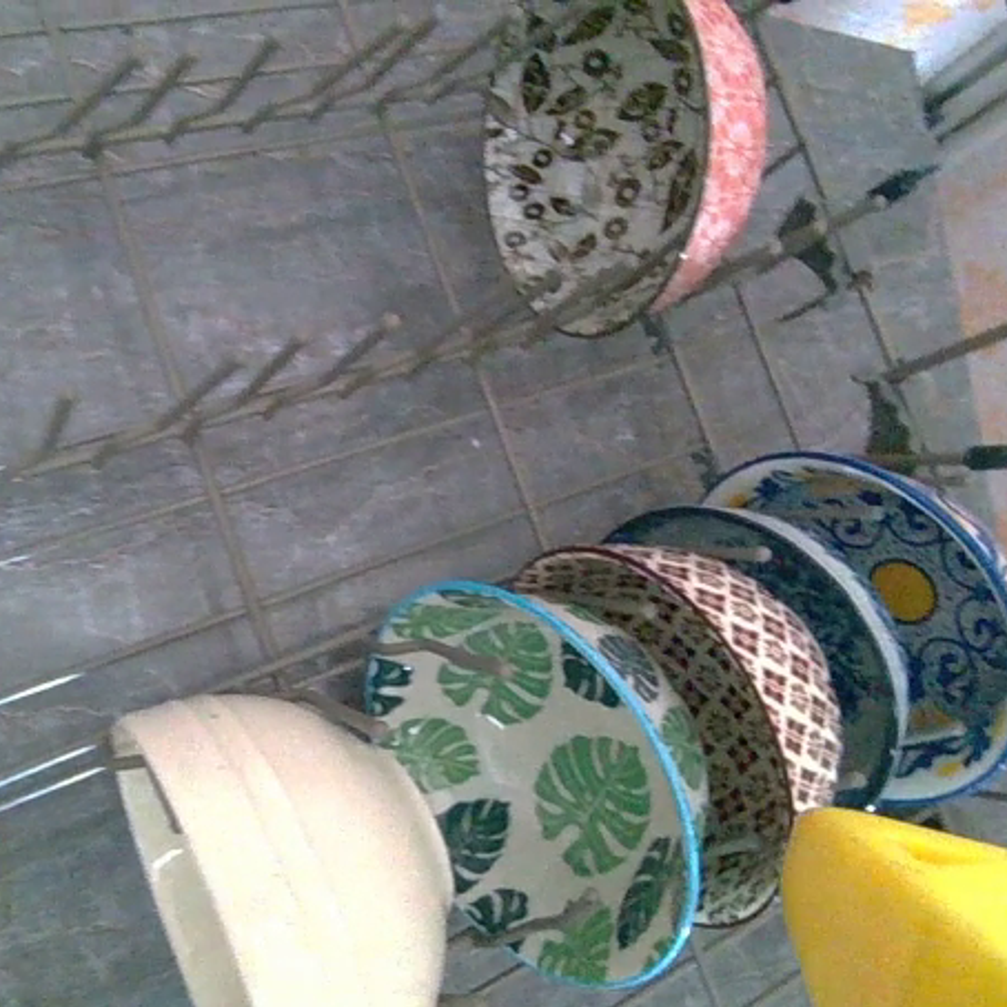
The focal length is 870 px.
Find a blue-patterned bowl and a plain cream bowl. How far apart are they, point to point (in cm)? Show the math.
Blue-patterned bowl: at (939, 571), depth ≈ 28.9 cm
Plain cream bowl: at (289, 841), depth ≈ 18.2 cm
Offset across the image ≈ 21.3 cm
Depth offset = 28.9 - 18.2 = 10.7 cm
Distance = √(offset across the image² + depth offset²) = √(21.3² + 10.7²) = 23.8 cm
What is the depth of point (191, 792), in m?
0.184
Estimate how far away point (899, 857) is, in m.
0.077
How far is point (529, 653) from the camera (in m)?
0.289
